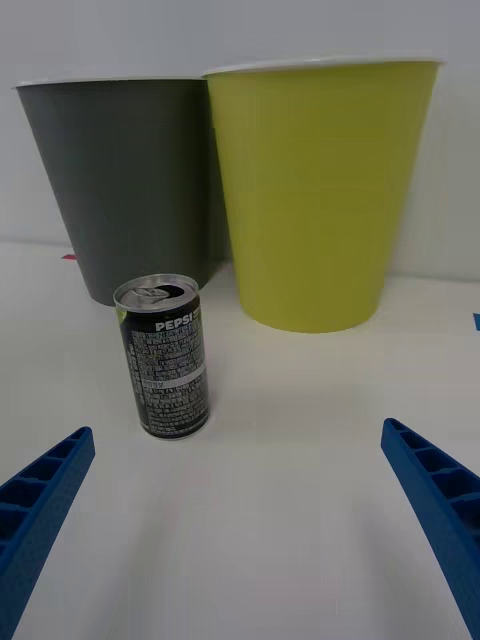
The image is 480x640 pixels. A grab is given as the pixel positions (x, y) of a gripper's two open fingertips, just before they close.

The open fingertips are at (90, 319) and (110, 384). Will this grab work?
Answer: No

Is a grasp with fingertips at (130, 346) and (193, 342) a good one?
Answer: No

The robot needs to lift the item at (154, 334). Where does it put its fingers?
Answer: [[104, 341], [217, 324]]

